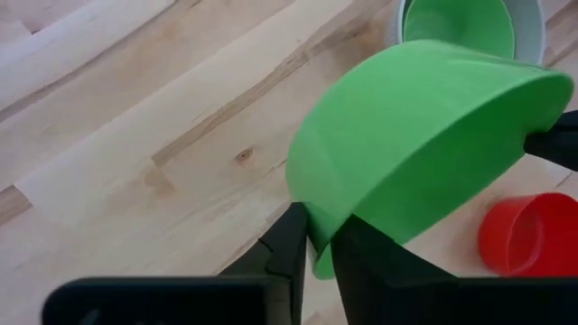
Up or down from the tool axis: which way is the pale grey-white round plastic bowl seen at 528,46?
up

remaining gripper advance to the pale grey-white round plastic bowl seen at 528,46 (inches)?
roughly 7.8in

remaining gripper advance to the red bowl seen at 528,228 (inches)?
roughly 8.5in

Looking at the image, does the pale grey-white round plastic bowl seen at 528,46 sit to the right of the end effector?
yes

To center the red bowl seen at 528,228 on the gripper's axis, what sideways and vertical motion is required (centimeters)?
right 28.3cm, down 14.0cm

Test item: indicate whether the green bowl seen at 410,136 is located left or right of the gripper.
right

